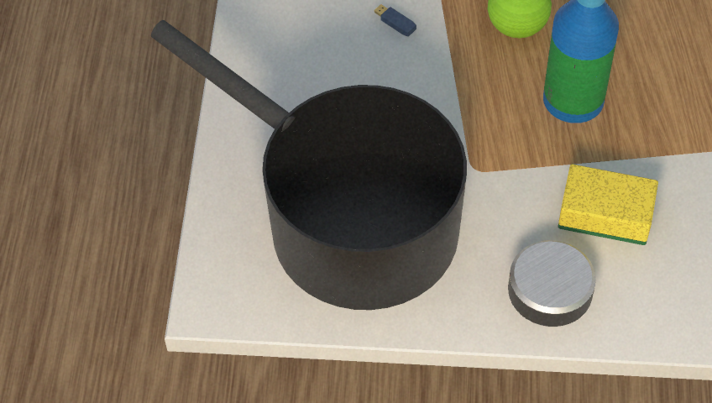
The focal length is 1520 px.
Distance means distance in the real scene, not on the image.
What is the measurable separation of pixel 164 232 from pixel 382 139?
0.812 metres

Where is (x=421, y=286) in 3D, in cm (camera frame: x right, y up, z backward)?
(6.6, -8.5, -152.7)

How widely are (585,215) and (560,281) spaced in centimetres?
8.4

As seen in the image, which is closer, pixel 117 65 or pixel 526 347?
pixel 526 347

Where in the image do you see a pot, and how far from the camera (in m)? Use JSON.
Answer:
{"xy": [353, 185], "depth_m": 1.611}

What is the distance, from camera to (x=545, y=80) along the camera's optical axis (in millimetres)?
1653

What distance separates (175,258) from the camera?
232.2cm

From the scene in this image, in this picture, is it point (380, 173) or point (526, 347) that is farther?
point (380, 173)

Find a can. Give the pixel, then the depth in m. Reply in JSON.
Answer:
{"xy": [552, 283], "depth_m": 1.504}

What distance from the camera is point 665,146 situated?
1.638m

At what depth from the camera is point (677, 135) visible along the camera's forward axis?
1645 mm

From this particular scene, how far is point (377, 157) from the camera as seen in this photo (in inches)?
64.21

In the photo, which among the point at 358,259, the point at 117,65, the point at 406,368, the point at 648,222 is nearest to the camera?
the point at 358,259

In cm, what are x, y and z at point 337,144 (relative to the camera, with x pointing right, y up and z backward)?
(-2.0, 6.0, -161.3)

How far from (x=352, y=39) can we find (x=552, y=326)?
16.74 inches

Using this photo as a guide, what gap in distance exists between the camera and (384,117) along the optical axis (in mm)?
1579

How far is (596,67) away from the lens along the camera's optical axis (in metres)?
1.580

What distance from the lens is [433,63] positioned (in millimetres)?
1707

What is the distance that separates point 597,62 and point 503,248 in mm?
216
